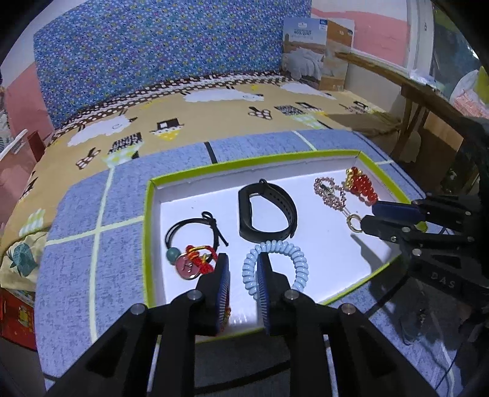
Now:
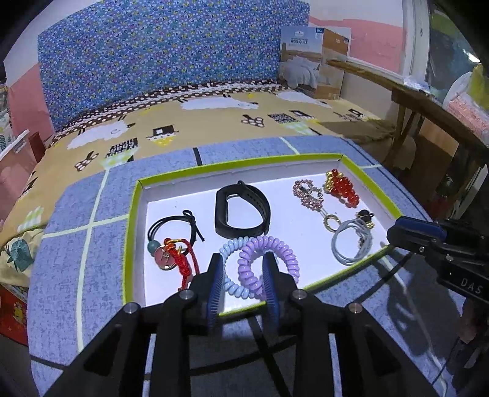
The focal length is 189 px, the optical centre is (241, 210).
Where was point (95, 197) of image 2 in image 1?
[100, 198]
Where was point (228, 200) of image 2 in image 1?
[251, 200]
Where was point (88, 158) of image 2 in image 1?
[89, 155]
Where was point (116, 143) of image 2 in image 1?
[119, 138]
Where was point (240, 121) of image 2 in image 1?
[247, 113]
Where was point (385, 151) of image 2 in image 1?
[392, 144]
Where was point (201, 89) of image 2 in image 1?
[203, 81]
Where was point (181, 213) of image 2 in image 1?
[200, 215]
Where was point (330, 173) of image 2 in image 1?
[350, 171]
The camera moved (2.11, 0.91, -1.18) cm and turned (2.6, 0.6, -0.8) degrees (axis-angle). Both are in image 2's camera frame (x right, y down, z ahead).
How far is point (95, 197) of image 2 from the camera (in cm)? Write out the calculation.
Match in image 1: (100, 198)
Lens distortion: too large to triangulate
Depth ≈ 20.8 cm
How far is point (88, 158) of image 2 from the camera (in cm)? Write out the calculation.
Match in image 1: (89, 155)
Lens distortion: too large to triangulate
Depth ≈ 41.5 cm
